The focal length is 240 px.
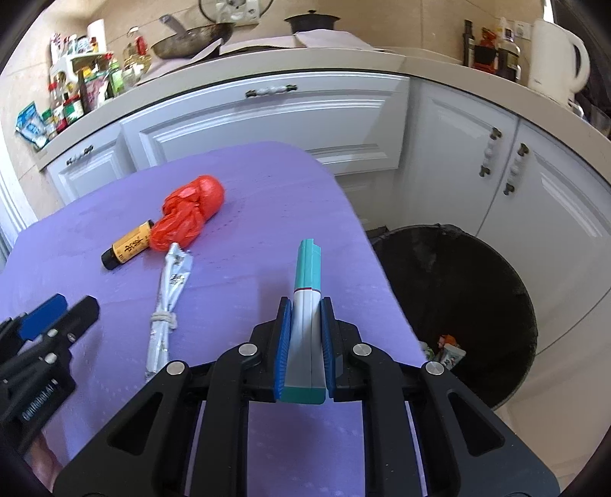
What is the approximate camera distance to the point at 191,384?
0.063m

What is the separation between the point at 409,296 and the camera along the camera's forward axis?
359 mm

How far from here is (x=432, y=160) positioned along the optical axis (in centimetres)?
57.2

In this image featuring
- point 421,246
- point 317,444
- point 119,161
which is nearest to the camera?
point 317,444

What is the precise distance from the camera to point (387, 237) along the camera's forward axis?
304mm

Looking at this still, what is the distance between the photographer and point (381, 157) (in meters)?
0.666

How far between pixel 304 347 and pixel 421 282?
12.22 inches

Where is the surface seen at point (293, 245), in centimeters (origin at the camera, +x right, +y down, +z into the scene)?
(-1.0, -0.1, 19.0)

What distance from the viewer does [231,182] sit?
0.273 meters

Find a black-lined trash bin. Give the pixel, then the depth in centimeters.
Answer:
(462, 298), 31.9 centimeters

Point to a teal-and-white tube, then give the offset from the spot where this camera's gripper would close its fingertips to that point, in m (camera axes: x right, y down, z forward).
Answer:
(307, 283), offset (0.000, -0.017, -0.008)

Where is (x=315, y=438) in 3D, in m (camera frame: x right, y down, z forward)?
(0.005, 0.099, 0.092)

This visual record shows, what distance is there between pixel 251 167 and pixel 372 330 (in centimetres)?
25.6

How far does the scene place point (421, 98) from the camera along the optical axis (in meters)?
0.516

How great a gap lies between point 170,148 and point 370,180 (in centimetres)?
62.8

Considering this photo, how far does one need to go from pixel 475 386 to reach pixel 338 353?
1.000 feet

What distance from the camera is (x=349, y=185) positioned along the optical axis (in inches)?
30.21

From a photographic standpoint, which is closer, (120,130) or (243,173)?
(243,173)

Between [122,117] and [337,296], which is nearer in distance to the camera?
[337,296]

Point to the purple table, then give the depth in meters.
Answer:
[248, 214], 0.224 meters

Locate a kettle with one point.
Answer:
(556, 73)
